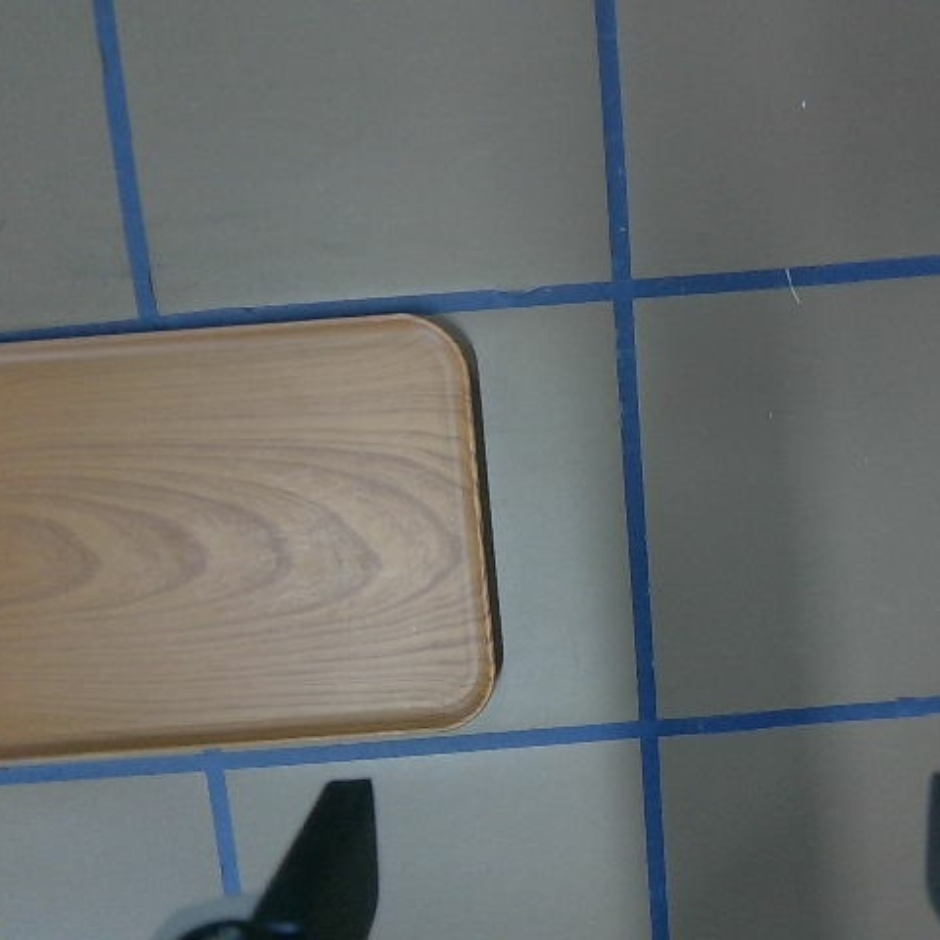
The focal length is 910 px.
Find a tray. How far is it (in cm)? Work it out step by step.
Location: (214, 539)
Edge pixels: (194, 331), (222, 743)
Size in the image = √((222 - 194)² + (743 - 331)²) = 413 px
Actual size ≈ 22.5 cm
Depth = focal length · actual size / size in the image = 910 · 22.5 / 413 = 49.6 cm
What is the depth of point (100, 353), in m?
0.465
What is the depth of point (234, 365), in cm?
46.7
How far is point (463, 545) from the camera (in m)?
0.483
